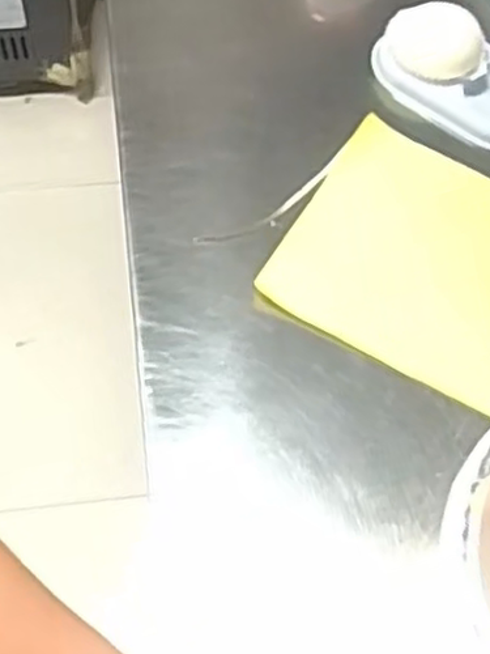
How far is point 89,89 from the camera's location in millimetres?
1557

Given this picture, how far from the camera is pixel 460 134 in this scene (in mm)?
631

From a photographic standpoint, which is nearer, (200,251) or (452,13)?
(200,251)

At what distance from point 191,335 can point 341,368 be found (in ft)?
0.313

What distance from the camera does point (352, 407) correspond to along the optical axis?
535mm

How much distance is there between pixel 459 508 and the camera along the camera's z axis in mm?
354

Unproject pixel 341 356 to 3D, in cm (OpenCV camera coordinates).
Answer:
(6.0, 1.8, 55.2)

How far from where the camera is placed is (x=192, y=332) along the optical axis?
0.552 metres

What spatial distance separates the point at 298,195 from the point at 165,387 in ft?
0.523

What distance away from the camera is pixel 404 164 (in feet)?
2.016

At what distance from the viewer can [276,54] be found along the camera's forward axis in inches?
26.59

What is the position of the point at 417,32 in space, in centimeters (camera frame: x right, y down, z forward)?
(12.4, -21.3, 63.8)

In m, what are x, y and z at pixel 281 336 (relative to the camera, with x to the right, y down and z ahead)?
(0.023, 0.006, 0.554)

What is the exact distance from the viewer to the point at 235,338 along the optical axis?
0.552 m

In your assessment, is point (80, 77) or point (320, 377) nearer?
point (320, 377)

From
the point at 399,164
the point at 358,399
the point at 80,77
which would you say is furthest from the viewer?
the point at 80,77

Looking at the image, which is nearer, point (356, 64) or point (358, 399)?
point (358, 399)

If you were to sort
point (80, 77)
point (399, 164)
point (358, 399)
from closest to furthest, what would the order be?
point (358, 399) < point (399, 164) < point (80, 77)

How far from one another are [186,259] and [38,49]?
43.14 inches

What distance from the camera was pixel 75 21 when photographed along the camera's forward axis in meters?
1.486

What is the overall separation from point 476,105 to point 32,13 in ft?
3.416

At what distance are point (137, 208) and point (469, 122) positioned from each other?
24.6 centimetres

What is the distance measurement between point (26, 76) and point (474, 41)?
3.625 feet
